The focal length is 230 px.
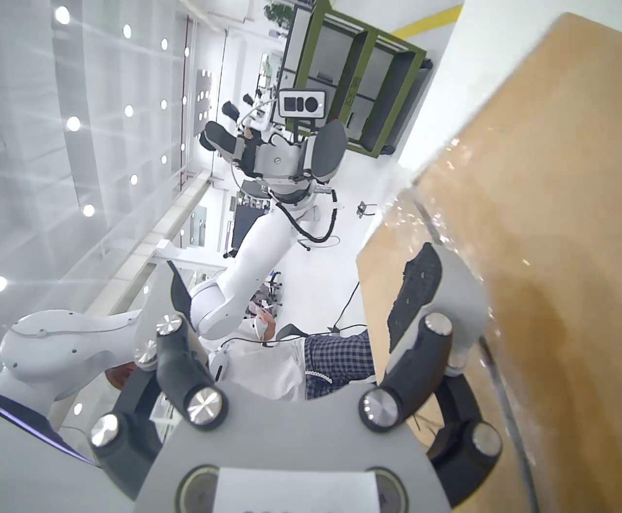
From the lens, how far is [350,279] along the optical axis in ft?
6.063

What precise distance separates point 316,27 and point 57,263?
464.2cm

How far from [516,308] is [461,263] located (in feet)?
0.150

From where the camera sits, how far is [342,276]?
6.540 feet

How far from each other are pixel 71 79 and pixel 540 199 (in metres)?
4.939

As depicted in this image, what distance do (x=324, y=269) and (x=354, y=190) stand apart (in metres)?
0.850

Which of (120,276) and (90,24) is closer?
(90,24)

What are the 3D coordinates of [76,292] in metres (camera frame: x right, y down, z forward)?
(-3.778, 0.735, 3.726)

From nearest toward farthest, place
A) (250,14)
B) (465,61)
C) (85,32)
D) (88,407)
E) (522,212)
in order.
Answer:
(522,212) < (465,61) < (85,32) < (88,407) < (250,14)

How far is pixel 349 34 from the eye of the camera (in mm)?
1305

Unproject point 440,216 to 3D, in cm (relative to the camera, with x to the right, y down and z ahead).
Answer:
(9.1, -2.1, 14.8)

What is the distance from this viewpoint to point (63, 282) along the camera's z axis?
11.479ft

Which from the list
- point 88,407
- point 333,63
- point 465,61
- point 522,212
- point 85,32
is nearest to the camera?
point 522,212

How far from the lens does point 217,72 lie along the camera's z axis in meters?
4.937

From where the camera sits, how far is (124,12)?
329.4 cm

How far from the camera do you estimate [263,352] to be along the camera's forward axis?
0.889m

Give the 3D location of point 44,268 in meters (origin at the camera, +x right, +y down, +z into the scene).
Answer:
(-3.777, 0.292, 3.192)

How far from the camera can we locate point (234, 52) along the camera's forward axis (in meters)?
4.676

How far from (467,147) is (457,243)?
0.189 ft

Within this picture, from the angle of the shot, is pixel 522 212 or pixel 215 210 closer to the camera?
pixel 522 212

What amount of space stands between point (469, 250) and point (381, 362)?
0.122 m

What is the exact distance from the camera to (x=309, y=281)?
2.844 metres

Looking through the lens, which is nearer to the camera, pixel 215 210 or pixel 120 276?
pixel 120 276
